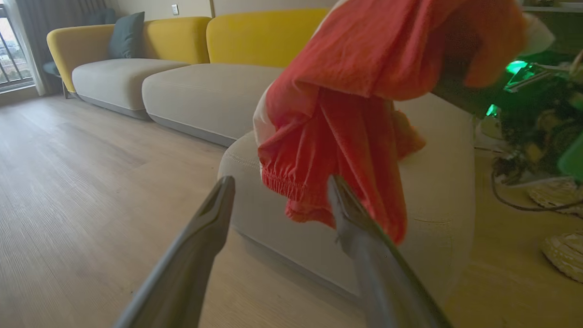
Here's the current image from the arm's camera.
Estimate depth: point (58, 56). Give it in cm. Leave out the unit. -> 199.5
Estimate depth: point (458, 300). Give it in cm. Leave out the unit. -> 60.9
Estimate depth: point (21, 189). Give it in cm. Leave out the unit. -> 102.9
Estimate depth: point (72, 61). Give it in cm. Leave out the unit. -> 204.8
Estimate depth: point (35, 59). Give it in cm. Leave out the unit. -> 236.8
